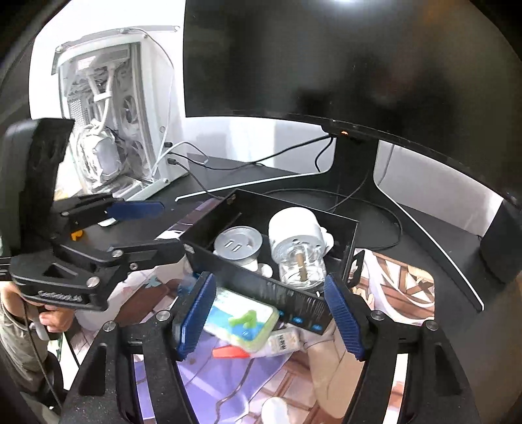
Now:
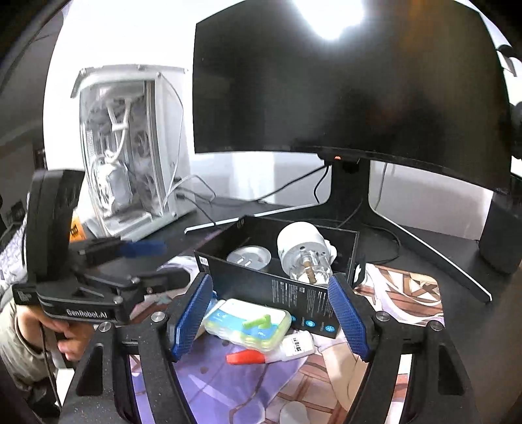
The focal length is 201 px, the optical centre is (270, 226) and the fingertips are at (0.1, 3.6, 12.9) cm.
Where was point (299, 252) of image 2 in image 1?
[291, 245]
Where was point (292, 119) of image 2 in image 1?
[296, 86]
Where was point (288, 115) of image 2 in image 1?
[291, 81]
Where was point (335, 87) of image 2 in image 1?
[345, 56]
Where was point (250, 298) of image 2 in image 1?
[237, 289]
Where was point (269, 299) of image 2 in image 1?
[257, 293]
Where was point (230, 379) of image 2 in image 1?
[217, 371]
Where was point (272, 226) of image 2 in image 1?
[266, 205]
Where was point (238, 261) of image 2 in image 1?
[226, 245]
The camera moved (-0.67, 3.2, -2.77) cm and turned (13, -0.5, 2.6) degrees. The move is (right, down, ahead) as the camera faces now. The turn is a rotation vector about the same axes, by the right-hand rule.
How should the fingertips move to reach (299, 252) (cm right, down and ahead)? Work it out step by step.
Same point in image 1: (291, 245)
Lens distortion: small
Without the rotation = (291, 245) rotated by (-13, 0.5, -2.6) degrees = (296, 292)
Parallax in y = 292 - 252 = 40 px
Pixels from centre = 292 - 226 = 66 px
Depth = (focal length * move down - pixels from centre * move ahead) / parallax = (201 * 3.2 - 66 * (-2.77)) / 40 = (643.2 - (-182.82)) / 40 = 826.02 / 40 = 20.7 cm
Right of the camera = (x - centre x) * depth / focal length = (299 - 270) * 20.7 / 201 = 3.0 cm
Down from the camera = (y - centre y) * depth / focal length = (252 - 226) * 20.7 / 201 = 2.7 cm
From the fingertips = (right, down, depth) - fingertips = (3.0, 2.7, 20.7) - (0.1, 3.6, 12.9) = (2.9, -0.9, 7.8) cm
Between the fingers? no
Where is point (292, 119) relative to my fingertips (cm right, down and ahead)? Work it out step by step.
Same point in image 1: (296, 86)
Lens distortion: too large to triangulate
Depth: about 27.6 cm
Right of the camera: about 3.4 cm
Down from the camera: about -16.5 cm
From the fingertips = (right, down, depth) - fingertips = (3.4, -16.5, 27.6) - (0.1, 3.6, 12.9) = (3.3, -20.1, 14.7) cm
Between the fingers? no
